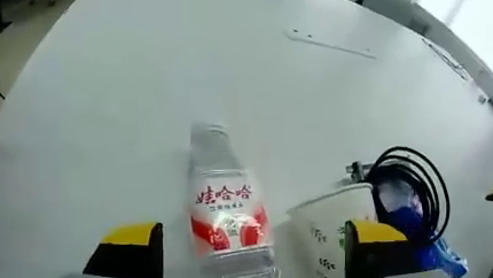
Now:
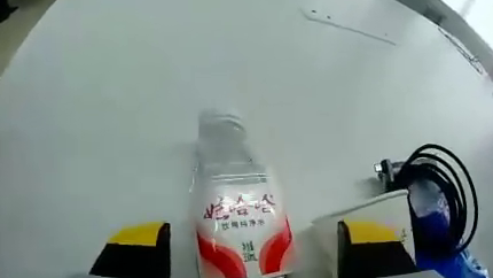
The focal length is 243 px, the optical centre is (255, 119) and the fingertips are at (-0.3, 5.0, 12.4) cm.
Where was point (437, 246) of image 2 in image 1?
[413, 238]
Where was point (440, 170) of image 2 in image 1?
[411, 170]
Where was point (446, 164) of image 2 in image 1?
[416, 164]
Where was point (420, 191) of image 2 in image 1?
[392, 190]
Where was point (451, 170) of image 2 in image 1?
[421, 170]
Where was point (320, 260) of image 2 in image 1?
[297, 246]
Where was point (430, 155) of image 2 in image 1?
[399, 157]
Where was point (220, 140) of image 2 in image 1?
[208, 146]
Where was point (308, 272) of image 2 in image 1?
[287, 257]
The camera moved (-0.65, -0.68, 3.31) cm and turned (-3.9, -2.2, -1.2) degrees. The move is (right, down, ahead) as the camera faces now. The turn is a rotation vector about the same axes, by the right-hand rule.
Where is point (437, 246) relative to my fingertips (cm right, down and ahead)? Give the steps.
In image 1: (413, 238)
Lens distortion: too large to triangulate
Estimated depth ≈ 14.4 cm
Right of the camera ≈ 15.9 cm
Down from the camera ≈ 11.0 cm
From the fingertips = (right, down, depth) - fingertips = (15.9, 11.0, 14.4) - (-0.3, 5.0, 12.4) = (16.2, 6.0, 2.0) cm
Would the fingertips close on that exact spot? no
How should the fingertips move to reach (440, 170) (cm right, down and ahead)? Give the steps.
In image 1: (411, 170)
Lens distortion: too large to triangulate
Estimated depth ≈ 19.5 cm
Right of the camera ≈ 19.5 cm
Down from the camera ≈ 5.3 cm
From the fingertips = (right, down, depth) - fingertips = (19.5, 5.3, 19.5) - (-0.3, 5.0, 12.4) = (19.8, 0.3, 7.1) cm
Would the fingertips close on that exact spot? no
